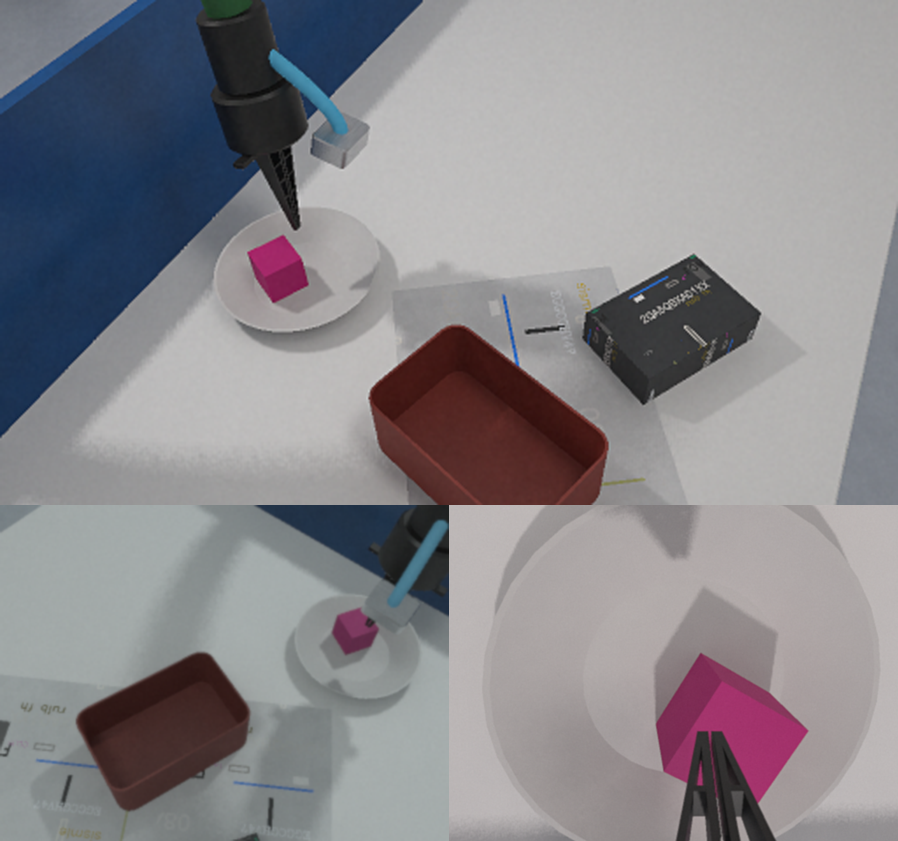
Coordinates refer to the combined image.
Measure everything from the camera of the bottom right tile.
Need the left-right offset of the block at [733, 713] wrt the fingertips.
Close to 0.013 m to the right.
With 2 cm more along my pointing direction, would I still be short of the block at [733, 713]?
Yes.
